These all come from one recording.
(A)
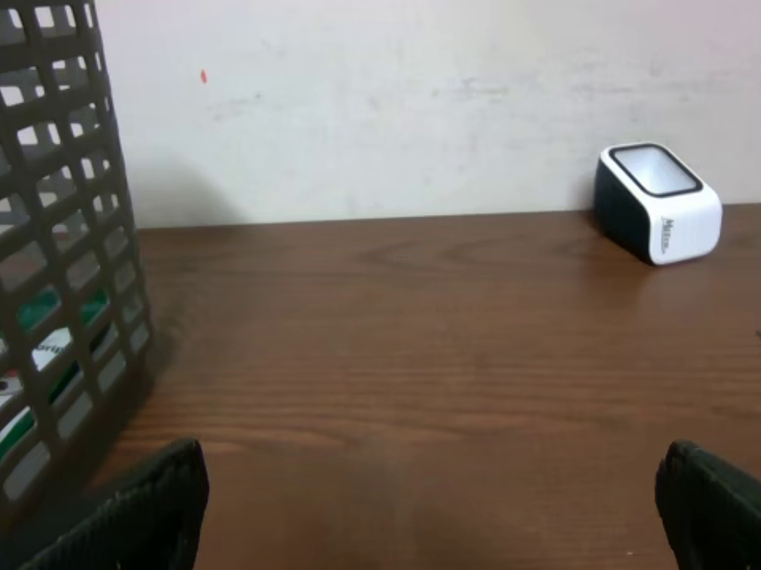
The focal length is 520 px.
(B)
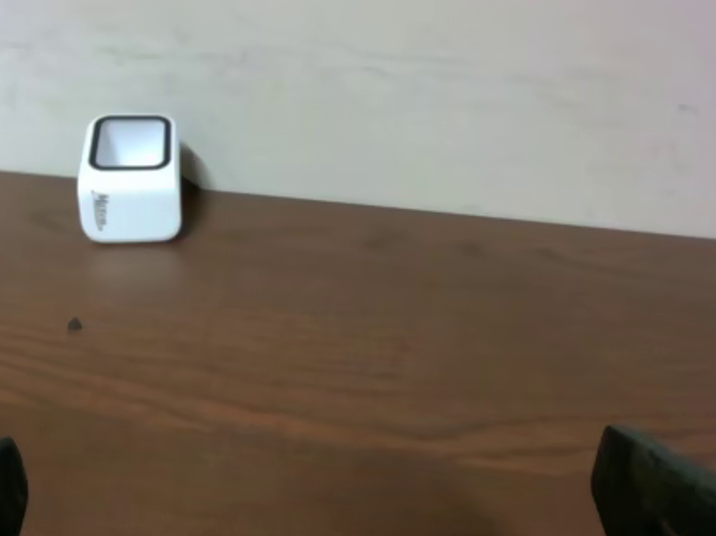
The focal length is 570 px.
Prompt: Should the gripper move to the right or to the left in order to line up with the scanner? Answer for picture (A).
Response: right

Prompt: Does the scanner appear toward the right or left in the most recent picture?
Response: left

